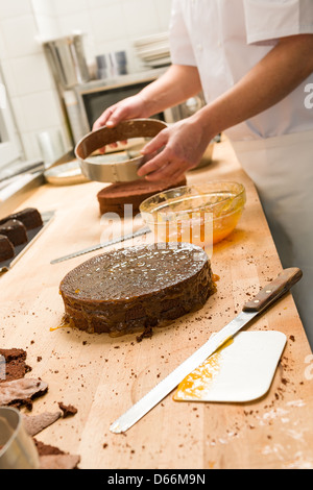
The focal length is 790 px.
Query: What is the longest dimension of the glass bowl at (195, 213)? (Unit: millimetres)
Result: Around 185 millimetres, longest side.
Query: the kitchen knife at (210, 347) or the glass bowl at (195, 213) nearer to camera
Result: The kitchen knife is the nearer one.
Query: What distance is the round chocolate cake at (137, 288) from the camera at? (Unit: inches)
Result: Its depth is about 46 inches.
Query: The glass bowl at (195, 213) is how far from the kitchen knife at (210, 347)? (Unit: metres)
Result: Estimated: 0.41 metres.
